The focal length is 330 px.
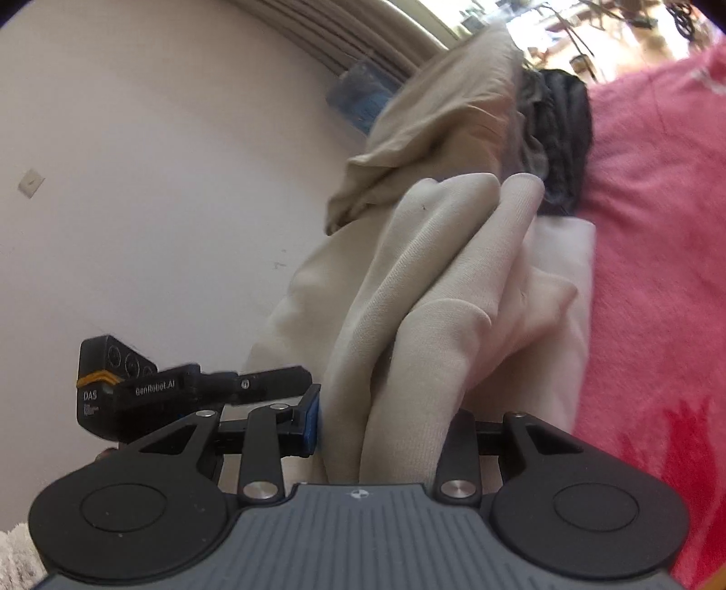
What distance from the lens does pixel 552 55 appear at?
5.081 feet

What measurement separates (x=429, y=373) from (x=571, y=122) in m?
0.246

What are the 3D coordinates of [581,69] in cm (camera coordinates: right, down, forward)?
(124.6, -131.9, 122.3)

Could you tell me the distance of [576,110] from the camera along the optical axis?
0.195m

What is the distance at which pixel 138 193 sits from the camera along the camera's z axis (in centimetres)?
86.9

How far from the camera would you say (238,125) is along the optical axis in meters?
1.057

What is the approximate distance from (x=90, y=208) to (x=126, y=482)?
1137 millimetres

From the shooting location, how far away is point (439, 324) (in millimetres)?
85

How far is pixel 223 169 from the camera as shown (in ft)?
3.376

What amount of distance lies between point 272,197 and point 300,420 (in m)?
1.151

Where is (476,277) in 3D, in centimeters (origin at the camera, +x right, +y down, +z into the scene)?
(3.2, -0.7, 8.9)

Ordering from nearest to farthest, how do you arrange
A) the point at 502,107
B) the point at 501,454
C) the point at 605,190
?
the point at 501,454 < the point at 502,107 < the point at 605,190

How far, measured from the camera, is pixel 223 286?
102.1cm

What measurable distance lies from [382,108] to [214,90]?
66.2cm

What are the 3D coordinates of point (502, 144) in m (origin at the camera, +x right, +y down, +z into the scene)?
(0.086, -0.097, 0.174)

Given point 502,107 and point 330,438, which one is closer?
point 330,438

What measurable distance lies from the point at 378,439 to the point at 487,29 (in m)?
0.402

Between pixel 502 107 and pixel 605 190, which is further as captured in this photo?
pixel 605 190

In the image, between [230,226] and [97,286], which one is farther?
[230,226]

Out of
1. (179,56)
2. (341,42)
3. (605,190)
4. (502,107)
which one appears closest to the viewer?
(502,107)

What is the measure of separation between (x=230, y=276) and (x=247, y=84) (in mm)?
782

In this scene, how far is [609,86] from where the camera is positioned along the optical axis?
0.801 ft

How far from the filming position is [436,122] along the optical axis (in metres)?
0.183
